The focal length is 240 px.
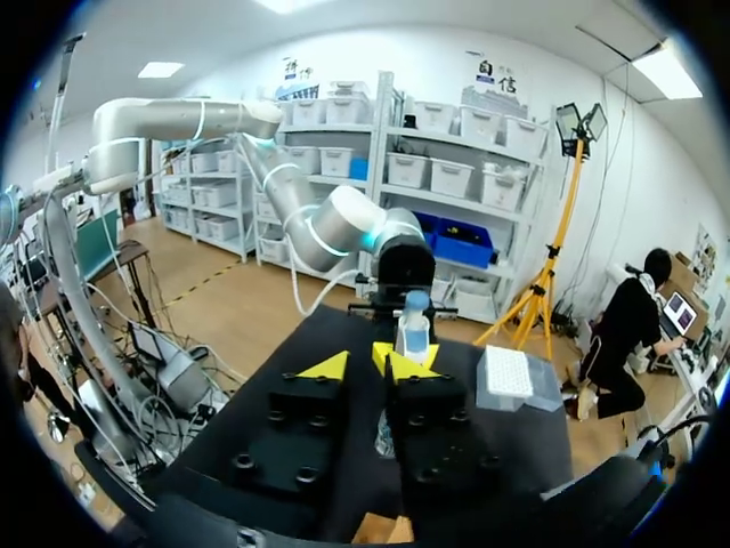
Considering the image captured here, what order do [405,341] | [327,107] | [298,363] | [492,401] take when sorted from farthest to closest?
1. [327,107]
2. [298,363]
3. [492,401]
4. [405,341]

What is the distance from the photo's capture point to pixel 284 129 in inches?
67.12

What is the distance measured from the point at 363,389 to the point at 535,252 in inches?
82.16

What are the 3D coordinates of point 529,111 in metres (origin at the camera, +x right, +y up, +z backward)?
(1.360, 1.318, -1.385)

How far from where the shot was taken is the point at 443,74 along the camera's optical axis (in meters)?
1.521

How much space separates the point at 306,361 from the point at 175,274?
2.454 m

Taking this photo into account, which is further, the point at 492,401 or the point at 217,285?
the point at 217,285

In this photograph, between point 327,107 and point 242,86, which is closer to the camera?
point 327,107

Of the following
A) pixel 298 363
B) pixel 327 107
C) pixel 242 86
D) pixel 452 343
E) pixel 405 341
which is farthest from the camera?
pixel 242 86

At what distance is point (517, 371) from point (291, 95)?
285.0cm

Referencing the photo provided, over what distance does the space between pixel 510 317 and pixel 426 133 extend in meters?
1.641

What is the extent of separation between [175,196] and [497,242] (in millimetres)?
4209

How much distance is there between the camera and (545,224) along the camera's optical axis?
1697mm

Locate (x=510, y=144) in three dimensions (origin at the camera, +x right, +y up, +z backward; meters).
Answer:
(0.915, 0.793, -1.224)

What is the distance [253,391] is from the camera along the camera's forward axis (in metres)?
0.377

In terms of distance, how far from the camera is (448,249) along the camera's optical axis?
1562mm

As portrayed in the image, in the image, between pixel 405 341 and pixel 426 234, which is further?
pixel 426 234

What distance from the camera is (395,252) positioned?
271mm

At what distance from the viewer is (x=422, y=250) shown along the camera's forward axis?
26.7cm

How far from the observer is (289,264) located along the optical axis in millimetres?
2193

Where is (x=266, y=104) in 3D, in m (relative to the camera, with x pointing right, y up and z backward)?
(-0.265, 0.415, -0.473)

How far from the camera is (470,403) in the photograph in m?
0.397

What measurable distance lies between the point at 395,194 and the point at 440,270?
2.598ft
